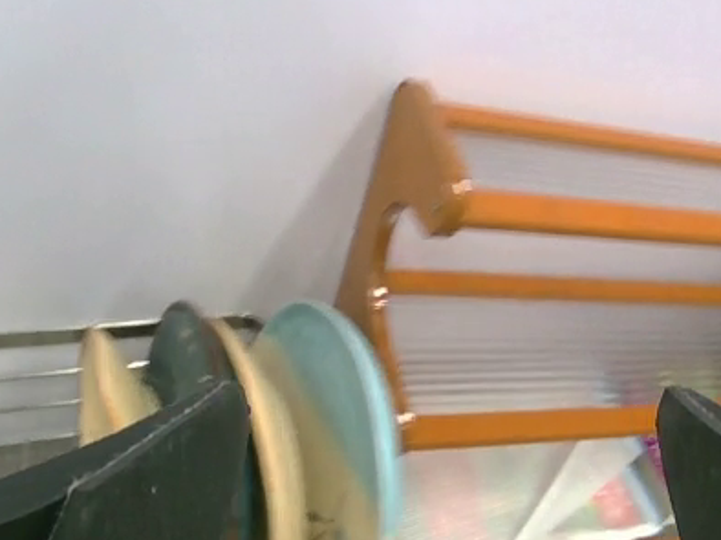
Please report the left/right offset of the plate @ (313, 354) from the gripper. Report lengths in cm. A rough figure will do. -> 8 centimeters to the left
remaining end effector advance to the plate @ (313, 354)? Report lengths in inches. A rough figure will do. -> 6 inches
